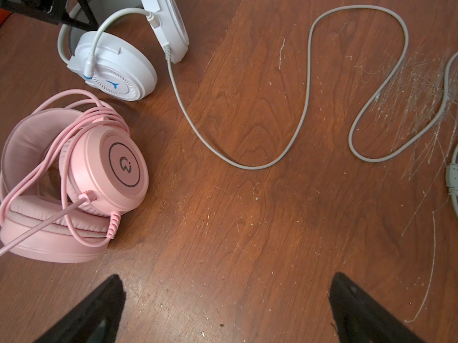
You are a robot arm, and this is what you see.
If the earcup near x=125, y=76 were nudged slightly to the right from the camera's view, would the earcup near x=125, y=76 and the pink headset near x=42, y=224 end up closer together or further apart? further apart
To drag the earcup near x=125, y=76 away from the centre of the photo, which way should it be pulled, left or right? left
